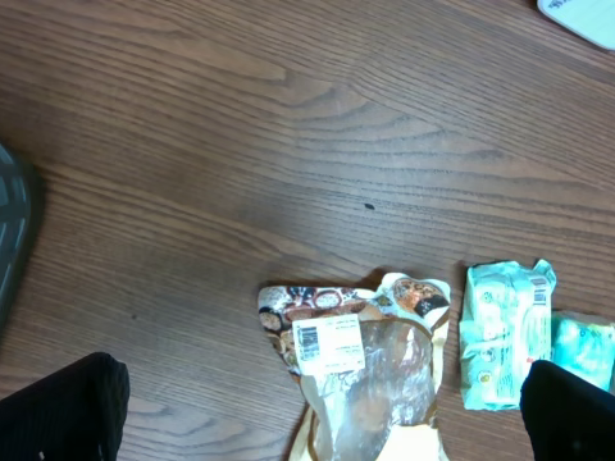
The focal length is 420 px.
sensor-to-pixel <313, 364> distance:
30.2 cm
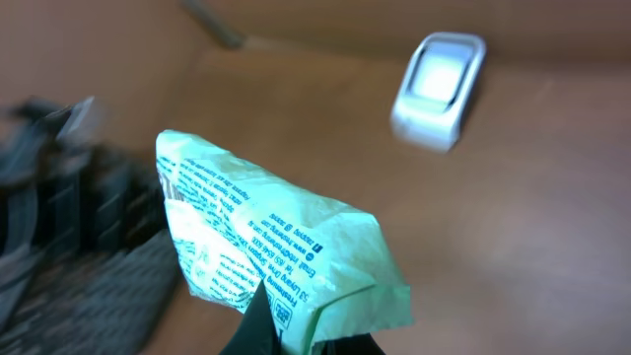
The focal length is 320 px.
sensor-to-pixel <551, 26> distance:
38.3 cm
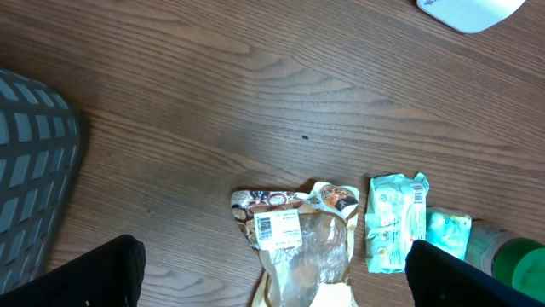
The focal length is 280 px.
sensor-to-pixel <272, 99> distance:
32.5 cm
